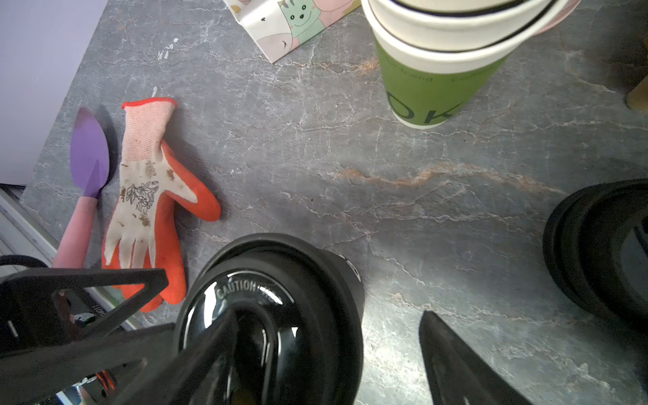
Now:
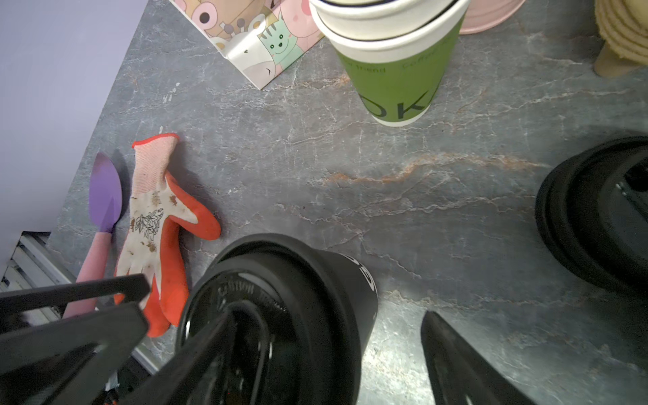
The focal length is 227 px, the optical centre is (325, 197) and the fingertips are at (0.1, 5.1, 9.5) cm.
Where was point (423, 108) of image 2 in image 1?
[450, 116]
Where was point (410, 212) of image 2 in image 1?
[421, 219]
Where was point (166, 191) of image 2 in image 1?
[162, 164]
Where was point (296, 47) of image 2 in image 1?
[318, 21]
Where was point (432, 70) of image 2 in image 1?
[475, 84]
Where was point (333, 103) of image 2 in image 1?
[352, 92]
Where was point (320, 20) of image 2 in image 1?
[372, 14]
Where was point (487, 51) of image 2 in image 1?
[522, 62]
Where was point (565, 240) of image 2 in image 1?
[570, 268]
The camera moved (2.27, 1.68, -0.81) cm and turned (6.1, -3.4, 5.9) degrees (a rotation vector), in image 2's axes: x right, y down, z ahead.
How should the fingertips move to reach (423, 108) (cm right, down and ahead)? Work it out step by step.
In image 1: (450, 116)
Lens distortion: small
Corrected for the turn = (450, 116) rotated by (-6.1, 3.4, -5.9) degrees = (455, 127)
Parallax in x = 455 - 423 = 32 px
Pixels from centre = 455 - 325 = 130 px
Depth = (focal length * move right - pixels from centre * move ahead) / parallax = (227 * 2.27 - 130 * (-0.81)) / 32 = (515.29 - (-105.3)) / 32 = 620.59 / 32 = 19.4 cm
Right of the camera ~ 8.3 cm
Down from the camera ~ -7.0 cm
Offset = (right, down, depth) - fingertips = (8.3, -7.0, 19.4) - (0.1, 5.1, 9.5) = (8.2, -12.1, 9.9) cm
Between the fingers? no
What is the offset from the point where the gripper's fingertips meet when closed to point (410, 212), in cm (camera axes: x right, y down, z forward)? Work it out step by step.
In image 1: (421, 219)
Lens distortion: small
Corrected for the turn = (421, 219) rotated by (-6.1, 3.4, -5.9) degrees = (442, 233)
Parallax in x = 442 - 410 = 32 px
Pixels from centre = 442 - 325 = 117 px
Depth = (focal length * move right - pixels from centre * move ahead) / parallax = (227 * 2.27 - 117 * (-0.81)) / 32 = (515.29 - (-94.77)) / 32 = 610.06 / 32 = 19.1 cm
Right of the camera = (x - centre x) * depth / focal length = (410 - 325) * 19.1 / 227 = 7.2 cm
Down from the camera = (y - centre y) * depth / focal length = (212 - 197) * 19.1 / 227 = 1.3 cm
Offset = (right, down, depth) - fingertips = (7.2, 1.3, 19.1) - (0.1, 5.1, 9.5) = (7.1, -3.8, 9.6) cm
Between the fingers? no
